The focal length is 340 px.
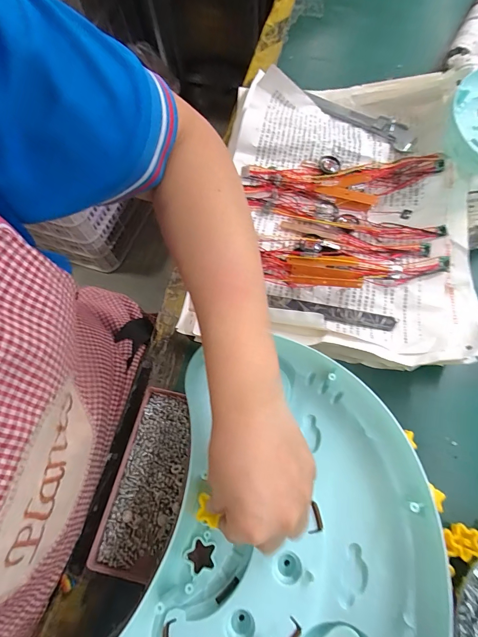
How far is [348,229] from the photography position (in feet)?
1.311

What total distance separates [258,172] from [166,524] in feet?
1.323

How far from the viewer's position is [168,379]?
0.372 meters

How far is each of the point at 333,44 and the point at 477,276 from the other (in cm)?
49.3

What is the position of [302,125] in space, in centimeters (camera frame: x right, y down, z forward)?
(8.8, -26.2, 46.1)

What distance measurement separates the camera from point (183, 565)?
27.3 cm

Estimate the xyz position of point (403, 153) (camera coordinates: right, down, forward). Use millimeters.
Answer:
(218, -215, 435)

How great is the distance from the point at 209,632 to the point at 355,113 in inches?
23.62

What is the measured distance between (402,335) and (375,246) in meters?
0.114

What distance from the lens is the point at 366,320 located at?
354 millimetres

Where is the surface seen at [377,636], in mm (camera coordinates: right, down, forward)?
(99, 226, 230)

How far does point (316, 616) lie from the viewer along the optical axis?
240 mm

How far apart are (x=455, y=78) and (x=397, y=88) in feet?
0.222

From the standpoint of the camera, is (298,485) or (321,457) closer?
(298,485)

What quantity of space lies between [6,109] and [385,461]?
1.085 ft

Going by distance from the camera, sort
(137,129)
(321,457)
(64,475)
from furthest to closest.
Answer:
(321,457) > (64,475) > (137,129)

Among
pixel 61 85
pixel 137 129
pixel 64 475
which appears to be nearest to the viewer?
pixel 61 85

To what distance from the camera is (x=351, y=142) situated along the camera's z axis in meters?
0.449

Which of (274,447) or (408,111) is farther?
(408,111)

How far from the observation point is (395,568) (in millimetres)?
243

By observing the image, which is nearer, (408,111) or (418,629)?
(418,629)

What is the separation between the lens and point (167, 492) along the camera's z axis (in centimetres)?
31.9

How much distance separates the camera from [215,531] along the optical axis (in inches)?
11.00
